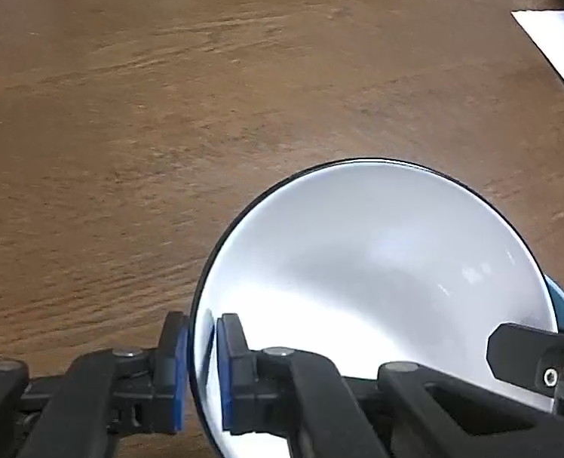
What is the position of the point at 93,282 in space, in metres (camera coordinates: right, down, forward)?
(-0.113, 0.033, 0.327)

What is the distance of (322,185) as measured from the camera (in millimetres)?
171

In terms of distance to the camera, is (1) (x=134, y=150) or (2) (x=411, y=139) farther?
(2) (x=411, y=139)

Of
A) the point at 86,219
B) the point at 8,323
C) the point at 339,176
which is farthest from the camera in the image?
the point at 86,219

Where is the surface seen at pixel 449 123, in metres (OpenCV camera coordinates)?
(0.134, -0.081, 0.430)

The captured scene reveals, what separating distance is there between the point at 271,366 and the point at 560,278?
33.9 centimetres

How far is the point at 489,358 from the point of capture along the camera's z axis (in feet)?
0.576

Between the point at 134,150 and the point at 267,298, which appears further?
the point at 134,150

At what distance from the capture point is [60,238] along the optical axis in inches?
13.28

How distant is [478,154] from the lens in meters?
0.421

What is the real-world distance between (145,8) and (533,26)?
0.385 m

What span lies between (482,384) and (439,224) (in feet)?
0.185

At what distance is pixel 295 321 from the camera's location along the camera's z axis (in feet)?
0.590

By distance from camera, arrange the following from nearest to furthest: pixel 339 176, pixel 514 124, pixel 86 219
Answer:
pixel 339 176, pixel 86 219, pixel 514 124

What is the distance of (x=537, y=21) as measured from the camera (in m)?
0.521

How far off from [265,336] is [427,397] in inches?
3.52

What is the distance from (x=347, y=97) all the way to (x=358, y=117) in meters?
0.020

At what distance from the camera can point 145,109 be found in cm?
39.5

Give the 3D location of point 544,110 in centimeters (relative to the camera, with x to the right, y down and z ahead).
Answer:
(23.8, -10.0, 45.9)

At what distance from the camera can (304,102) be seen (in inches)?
16.43

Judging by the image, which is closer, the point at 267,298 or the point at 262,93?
the point at 267,298

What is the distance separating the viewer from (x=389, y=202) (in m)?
0.182

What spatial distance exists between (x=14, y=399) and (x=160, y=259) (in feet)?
0.853
